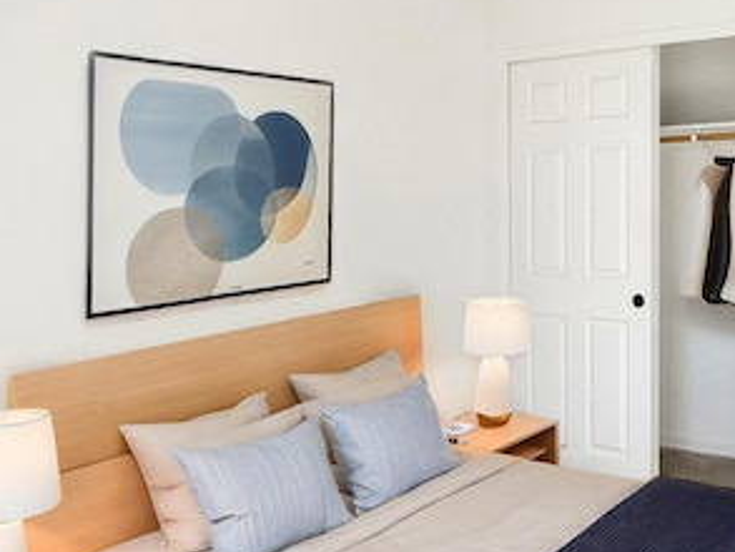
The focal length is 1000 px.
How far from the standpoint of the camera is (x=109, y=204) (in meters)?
2.83

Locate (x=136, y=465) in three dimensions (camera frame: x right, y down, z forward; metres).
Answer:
(-0.66, 0.54, 2.84)

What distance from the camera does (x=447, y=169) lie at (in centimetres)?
436

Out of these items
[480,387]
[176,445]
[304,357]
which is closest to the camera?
[176,445]

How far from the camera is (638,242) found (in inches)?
171

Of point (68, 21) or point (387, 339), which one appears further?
point (387, 339)

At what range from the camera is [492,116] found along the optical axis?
15.2 ft

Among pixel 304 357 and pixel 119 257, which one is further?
pixel 304 357

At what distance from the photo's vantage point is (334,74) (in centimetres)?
371

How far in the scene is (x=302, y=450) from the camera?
279cm

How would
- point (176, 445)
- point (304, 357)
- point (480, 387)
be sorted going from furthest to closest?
1. point (480, 387)
2. point (304, 357)
3. point (176, 445)

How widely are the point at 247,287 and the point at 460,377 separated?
1475 mm

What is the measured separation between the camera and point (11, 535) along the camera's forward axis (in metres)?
2.28

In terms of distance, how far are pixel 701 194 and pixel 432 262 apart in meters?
1.47

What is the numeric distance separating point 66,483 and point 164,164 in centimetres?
96

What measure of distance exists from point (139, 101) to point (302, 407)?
104 centimetres

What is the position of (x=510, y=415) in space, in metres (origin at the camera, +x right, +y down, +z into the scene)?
(0.60, 0.59, 4.14)

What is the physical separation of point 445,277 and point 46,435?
2346 mm

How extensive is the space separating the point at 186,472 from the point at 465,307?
2.13 meters

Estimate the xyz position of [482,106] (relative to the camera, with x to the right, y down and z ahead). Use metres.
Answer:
(0.53, -0.77, 4.60)

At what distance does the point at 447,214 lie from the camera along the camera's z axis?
4.36 m

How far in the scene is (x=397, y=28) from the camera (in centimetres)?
405

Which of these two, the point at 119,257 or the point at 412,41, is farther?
the point at 412,41
